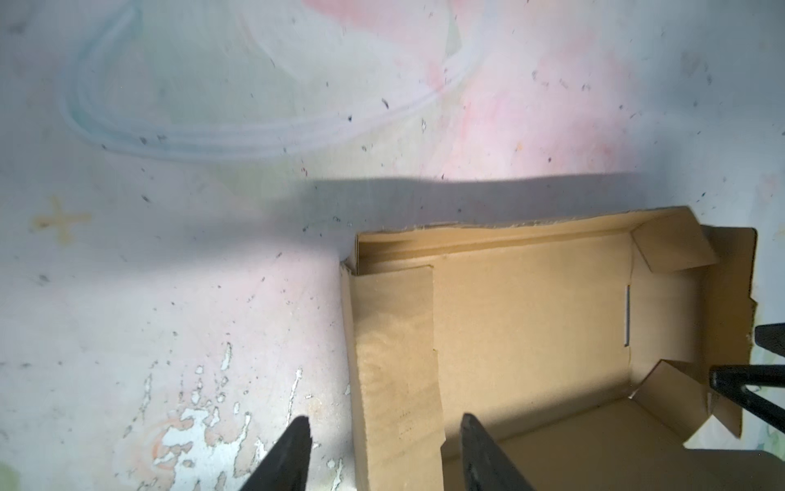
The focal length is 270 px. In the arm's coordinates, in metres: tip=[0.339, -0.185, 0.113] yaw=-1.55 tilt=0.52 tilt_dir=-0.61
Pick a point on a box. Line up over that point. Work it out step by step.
Box: at (562, 328)
Spot straight below the gripper: (337, 332)
Offset right in the image ≈ 0.199 m
Offset up in the image ≈ -0.014 m
Image right, in the arm's axes = (cos(yaw), sin(yaw)) = (cos(-1.55), sin(-1.55)) = (0.021, -1.000)
Image up, in the arm's axes = (-sin(yaw), cos(yaw)) = (1.000, 0.021)
Move = offset right × image right + offset up × image up = 0.199 × (0.021, -1.000) + (-0.014) × (1.000, 0.021) = (-0.010, -0.199) m
Target = tip + move = (0.339, -0.185) + (-0.010, -0.199) = (0.329, -0.384) m
Distance to move = √((-0.010)² + (-0.199)²) = 0.199 m
Lined up to begin with (within 0.02 m)? 0.199 ≥ 0.02, so no
